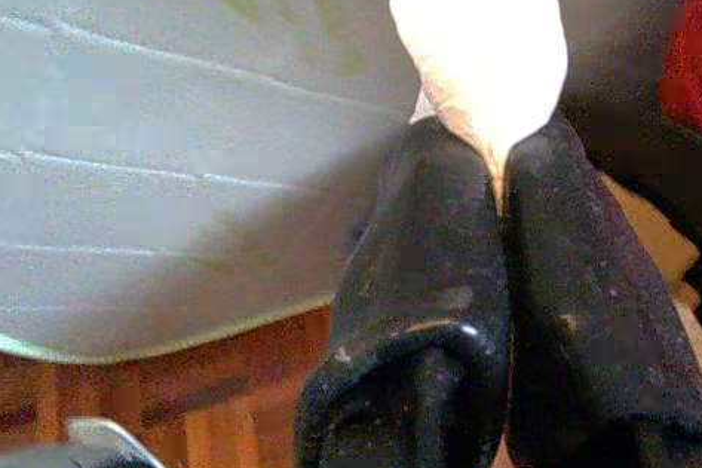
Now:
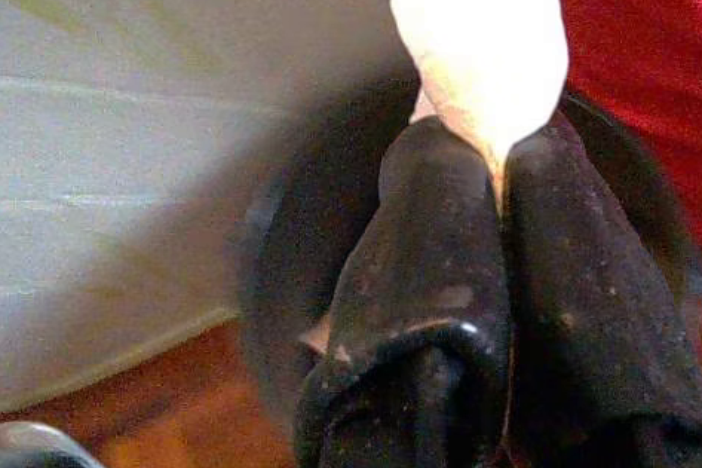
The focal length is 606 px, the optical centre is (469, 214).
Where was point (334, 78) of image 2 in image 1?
hidden
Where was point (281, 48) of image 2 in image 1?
hidden
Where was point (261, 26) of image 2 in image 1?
hidden
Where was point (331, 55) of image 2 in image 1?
hidden
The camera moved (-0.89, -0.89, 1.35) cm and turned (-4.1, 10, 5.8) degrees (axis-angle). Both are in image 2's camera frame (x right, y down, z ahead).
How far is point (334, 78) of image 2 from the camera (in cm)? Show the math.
In image 1: hidden, so can't triangulate
Estimated depth ≈ 42.2 cm
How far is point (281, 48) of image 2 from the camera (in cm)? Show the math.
In image 1: hidden, so can't triangulate
Estimated depth ≈ 37.5 cm
